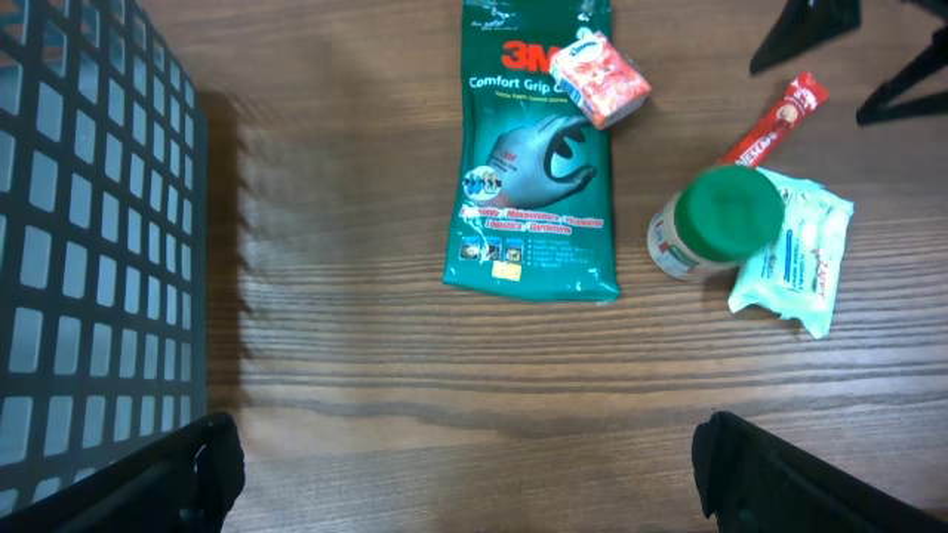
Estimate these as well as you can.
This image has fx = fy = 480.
Query: How much more forward travel do the fingers need to be level with the grey basket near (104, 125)?
Result: 20.1cm
Query: pointing at the grey basket: required horizontal and vertical move
Result: Left by 20.6cm, up by 2.7cm
Query: The green-capped container near (719, 221) - right of the hand or not? Return a boolean.
Result: True
